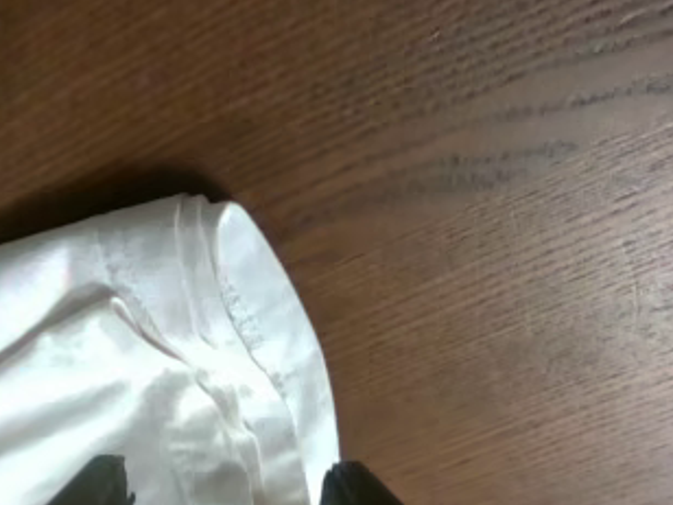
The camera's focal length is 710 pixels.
### Taking 27 cm as the threshold, is the hem seen at x=252, y=346 beyond it from the camera?
Options: No | Yes
No

### Estimate the camera's range to the spot at x=276, y=296.
Options: 17.8 cm | 9.7 cm
17.8 cm

### So is the spot at x=331, y=31 further from the camera than 9.2 cm, would you say?
Options: Yes | No
Yes

### Find the depth of the spot at x=346, y=296.
Options: 35.1 cm | 18.9 cm
18.9 cm

### Who's closer to the camera, the spot at x=438, y=418 or the spot at x=641, y=33?
Options: the spot at x=641, y=33 | the spot at x=438, y=418
the spot at x=641, y=33

### Need depth of the spot at x=25, y=92 from the camera.
Options: 15.8 cm | 26.1 cm
15.8 cm

### What is the depth value of the spot at x=55, y=208?
Options: 8.7 cm | 4.4 cm | 17.1 cm
17.1 cm

